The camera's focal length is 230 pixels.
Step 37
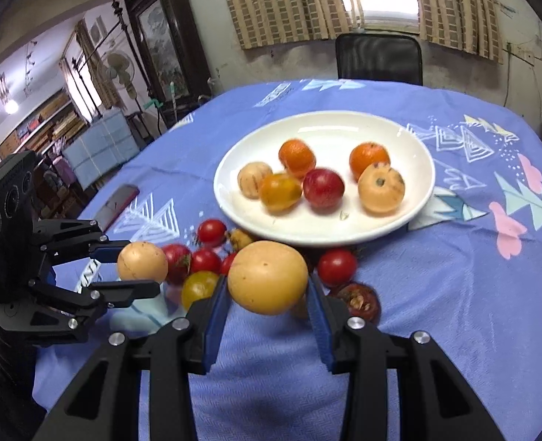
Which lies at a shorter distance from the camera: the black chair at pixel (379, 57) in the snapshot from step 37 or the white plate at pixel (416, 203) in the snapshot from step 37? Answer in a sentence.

Comparing how far the black chair at pixel (379, 57) in the snapshot from step 37 and the white plate at pixel (416, 203) in the snapshot from step 37 are from the camera, the nearer is the white plate.

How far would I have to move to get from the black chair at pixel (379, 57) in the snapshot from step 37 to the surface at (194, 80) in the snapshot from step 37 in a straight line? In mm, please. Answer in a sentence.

Measured in 3D, the distance from the black chair at pixel (379, 57) in the snapshot from step 37 to the surface at (194, 80) in the snapshot from step 37 is 1207 mm.

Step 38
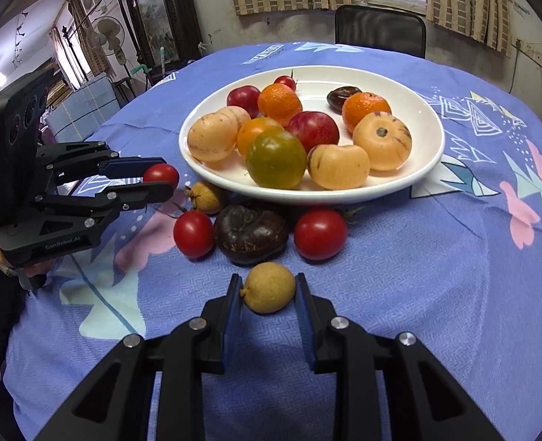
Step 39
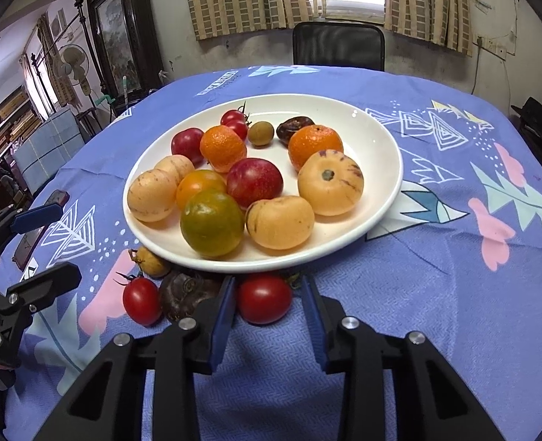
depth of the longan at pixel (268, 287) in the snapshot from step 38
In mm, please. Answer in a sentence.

The depth at the longan at pixel (268, 287) in the snapshot from step 38 is 107 mm.

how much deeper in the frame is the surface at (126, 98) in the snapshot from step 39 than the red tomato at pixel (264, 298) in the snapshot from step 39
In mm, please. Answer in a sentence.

Seen from the camera, the surface at (126, 98) in the snapshot from step 39 lies further off than the red tomato at pixel (264, 298) in the snapshot from step 39 by about 1137 mm.

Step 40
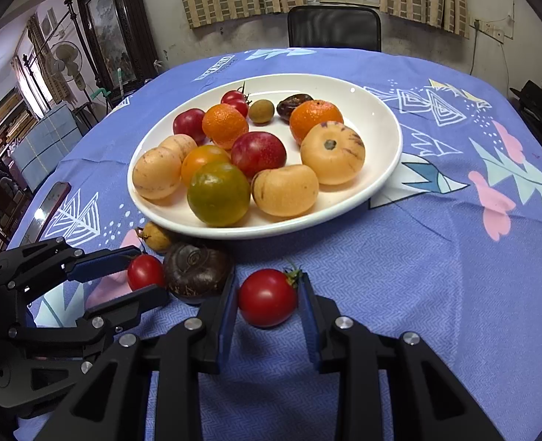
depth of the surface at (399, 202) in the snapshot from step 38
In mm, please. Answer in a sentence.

From the lens, the surface at (399, 202) in the snapshot from step 38 is about 147 mm away.

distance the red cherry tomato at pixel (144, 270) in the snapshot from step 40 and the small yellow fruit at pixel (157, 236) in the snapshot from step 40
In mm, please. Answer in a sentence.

In the real scene, the red cherry tomato at pixel (144, 270) in the snapshot from step 40 and the small yellow fruit at pixel (157, 236) in the snapshot from step 40 are separated by 28 mm, point to point.

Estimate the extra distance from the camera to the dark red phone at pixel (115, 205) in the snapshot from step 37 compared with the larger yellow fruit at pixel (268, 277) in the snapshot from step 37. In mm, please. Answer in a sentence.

The dark red phone at pixel (115, 205) in the snapshot from step 37 is more remote from the camera than the larger yellow fruit at pixel (268, 277) in the snapshot from step 37 by 250 mm.

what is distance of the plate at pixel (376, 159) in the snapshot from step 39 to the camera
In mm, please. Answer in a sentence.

The camera is separated from the plate at pixel (376, 159) in the snapshot from step 39 by 182 mm.

